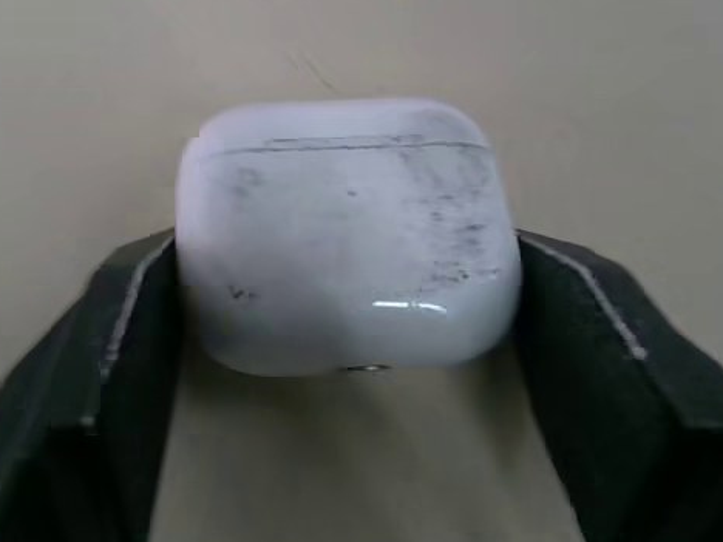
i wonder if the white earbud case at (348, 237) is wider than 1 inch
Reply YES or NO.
YES
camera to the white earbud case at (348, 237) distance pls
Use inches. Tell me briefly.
It's about 3.2 inches away.
